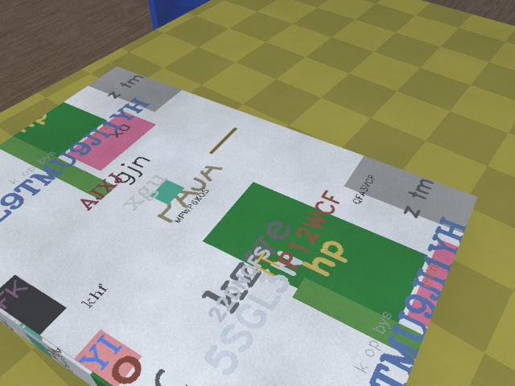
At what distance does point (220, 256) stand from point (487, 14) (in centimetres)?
204.7

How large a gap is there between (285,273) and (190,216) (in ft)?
0.156

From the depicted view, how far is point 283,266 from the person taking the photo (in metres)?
0.178

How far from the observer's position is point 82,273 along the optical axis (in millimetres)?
177

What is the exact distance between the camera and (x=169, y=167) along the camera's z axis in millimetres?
216

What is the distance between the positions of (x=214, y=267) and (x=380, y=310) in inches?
2.44

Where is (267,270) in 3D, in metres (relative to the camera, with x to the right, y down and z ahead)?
(0.004, 0.029, 0.177)

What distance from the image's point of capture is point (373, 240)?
0.611ft

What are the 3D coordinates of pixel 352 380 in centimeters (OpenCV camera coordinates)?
(3.0, 5.9, 14.8)

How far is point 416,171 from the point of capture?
23.7 cm

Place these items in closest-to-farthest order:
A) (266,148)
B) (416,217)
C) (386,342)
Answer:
(386,342)
(416,217)
(266,148)

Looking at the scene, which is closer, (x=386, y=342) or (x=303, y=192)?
(x=386, y=342)

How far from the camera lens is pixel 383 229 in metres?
0.190

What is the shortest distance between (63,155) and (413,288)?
0.166 meters

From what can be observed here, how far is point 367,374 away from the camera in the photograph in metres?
0.149

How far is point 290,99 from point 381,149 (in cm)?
6.5

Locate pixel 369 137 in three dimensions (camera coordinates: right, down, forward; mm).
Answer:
(61, -30, 256)

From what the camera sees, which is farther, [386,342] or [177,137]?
[177,137]

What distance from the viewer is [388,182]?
0.208 m

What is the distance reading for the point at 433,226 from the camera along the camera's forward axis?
0.626ft

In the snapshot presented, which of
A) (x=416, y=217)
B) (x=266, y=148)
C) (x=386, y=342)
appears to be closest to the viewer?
(x=386, y=342)

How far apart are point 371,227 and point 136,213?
9.7 centimetres
